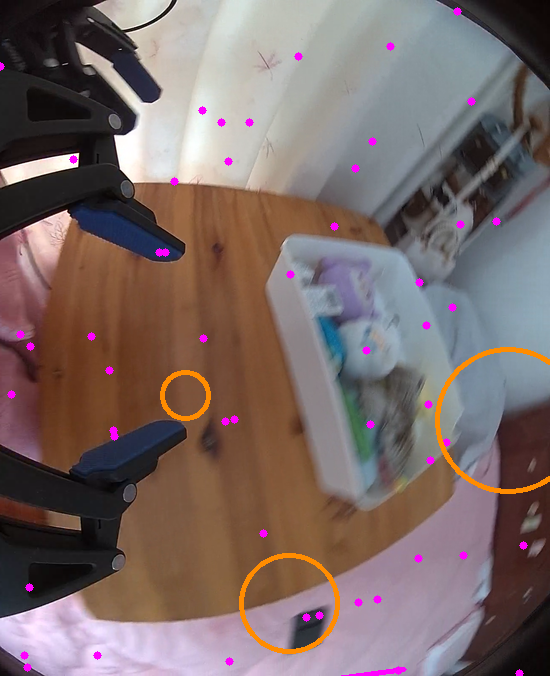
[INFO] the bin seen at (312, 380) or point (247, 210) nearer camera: the bin seen at (312, 380)
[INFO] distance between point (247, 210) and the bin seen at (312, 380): 31 centimetres
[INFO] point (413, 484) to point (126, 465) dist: 43 centimetres
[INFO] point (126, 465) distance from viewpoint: 7 centimetres
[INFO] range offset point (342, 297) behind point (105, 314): 5 centimetres
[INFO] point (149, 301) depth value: 31 centimetres
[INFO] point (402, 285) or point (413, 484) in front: point (413, 484)
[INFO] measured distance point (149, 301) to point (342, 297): 25 centimetres
